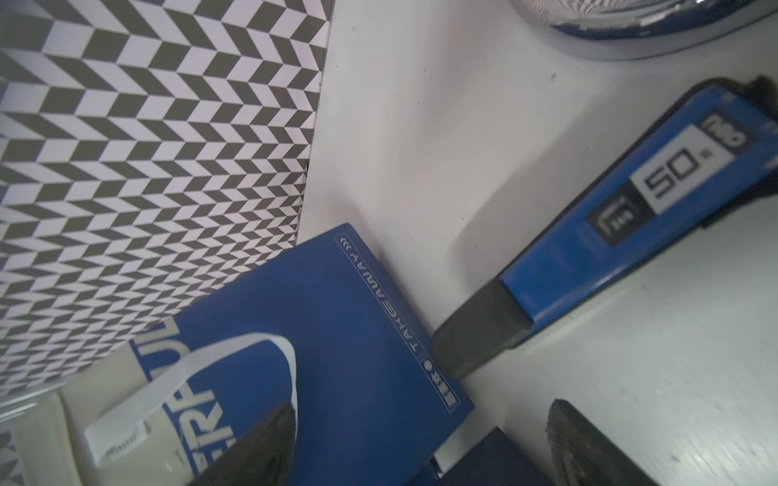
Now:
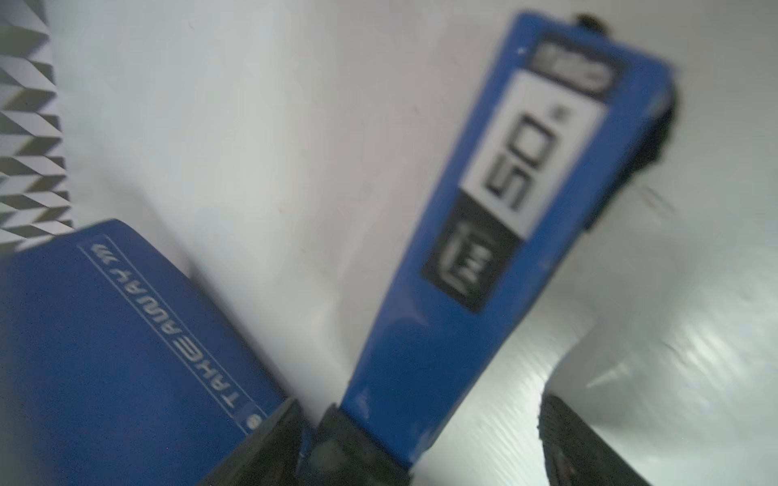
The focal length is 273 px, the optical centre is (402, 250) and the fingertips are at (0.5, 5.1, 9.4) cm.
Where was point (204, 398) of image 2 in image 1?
[400, 343]
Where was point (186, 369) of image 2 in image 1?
[390, 321]
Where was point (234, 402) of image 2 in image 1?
[416, 348]
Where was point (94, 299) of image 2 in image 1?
[340, 269]
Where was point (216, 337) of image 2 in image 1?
[400, 305]
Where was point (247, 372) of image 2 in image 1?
[420, 331]
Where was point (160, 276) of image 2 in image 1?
[369, 259]
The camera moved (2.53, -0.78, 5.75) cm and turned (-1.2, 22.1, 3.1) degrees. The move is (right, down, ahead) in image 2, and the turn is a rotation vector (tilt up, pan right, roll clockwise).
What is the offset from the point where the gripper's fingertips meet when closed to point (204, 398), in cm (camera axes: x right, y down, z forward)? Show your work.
Match in image 1: (400, 343)
Lens distortion: small
Corrected for the turn = (400, 343) rotated by (1.2, -22.1, -3.1) degrees = (295, 347)
Parallax in x = 295 − 204 = 91 px
Pixels from centre = 295 − 402 = -107 px
Depth = (focal length × move right − pixels from centre × move ahead) ÷ parallax = (273 × 2.53 − (-107) × 5.75) ÷ 91 = (690.69 − (-615.25)) ÷ 91 = 1305.94 ÷ 91 = 14.4 cm
Right of the camera ≈ -10.6 cm
Down from the camera ≈ 7.3 cm
From the fingertips = (right, down, depth) − fingertips = (-10.6, 7.3, 14.4) − (0.5, 5.1, 9.4) = (-11.1, 2.2, 5.0) cm
Is that point where the fingertips would close? no
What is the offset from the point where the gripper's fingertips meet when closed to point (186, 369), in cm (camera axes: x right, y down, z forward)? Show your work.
Match in image 1: (390, 321)
Lens distortion: small
Corrected for the turn = (390, 321) rotated by (1.2, -22.1, -3.1) degrees = (282, 325)
Parallax in x = 282 − 186 = 96 px
Pixels from centre = 282 − 402 = -120 px
Depth = (focal length × move right − pixels from centre × move ahead) ÷ parallax = (273 × 2.53 − (-120) × 5.75) ÷ 96 = (690.69 − (-690)) ÷ 96 = 1380.69 ÷ 96 = 14.4 cm
Right of the camera ≈ -11.5 cm
Down from the camera ≈ 5.9 cm
From the fingertips = (right, down, depth) − fingertips = (-11.5, 5.9, 14.4) − (0.5, 5.1, 9.4) = (-12.0, 0.8, 5.0) cm
Is that point where the fingertips would close? no
